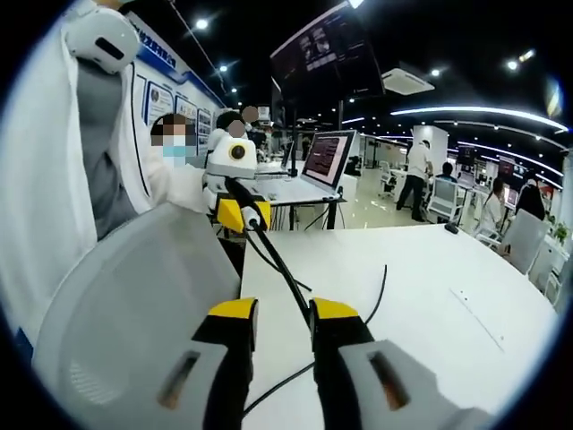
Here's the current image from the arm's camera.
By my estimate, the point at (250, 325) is 7.8 centimeters from the camera.
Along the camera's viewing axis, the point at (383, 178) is 389.9 centimeters out.
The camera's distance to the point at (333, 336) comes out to 6.9 centimeters.
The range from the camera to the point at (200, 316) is 27.2 centimeters.
